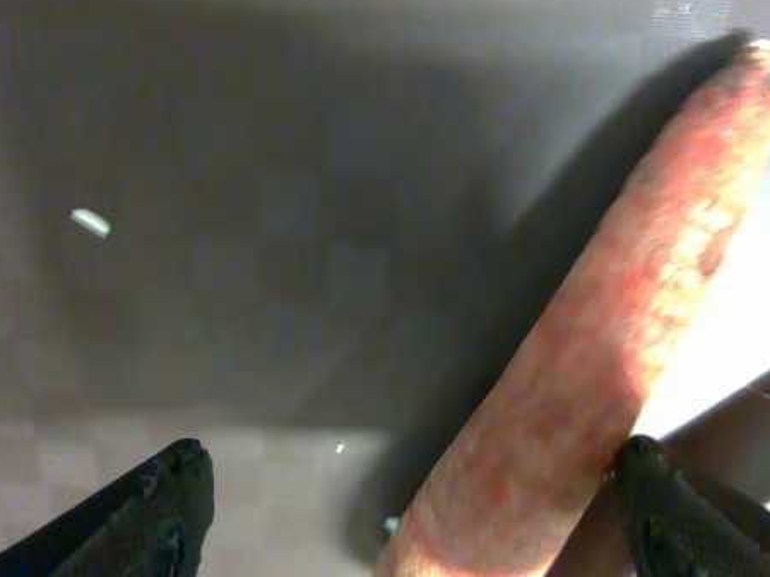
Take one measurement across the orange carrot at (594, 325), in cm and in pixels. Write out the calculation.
Actual size: about 2.0 cm
Endpoints: (553, 299), (662, 369)
Apparent size = sqrt((662 - 553)^2 + (369 - 299)^2) = 130 px
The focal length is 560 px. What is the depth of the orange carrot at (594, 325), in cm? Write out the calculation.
Depth = focal length * actual size / apparent size = 560 * 2.0 / 130 = 8.6 cm
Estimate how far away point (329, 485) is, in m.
0.120
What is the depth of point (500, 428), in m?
0.094
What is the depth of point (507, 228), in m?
0.099
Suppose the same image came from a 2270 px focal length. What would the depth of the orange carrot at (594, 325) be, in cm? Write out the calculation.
Depth = focal length * actual size / apparent size = 2270 * 2.0 / 130 = 34.9 cm
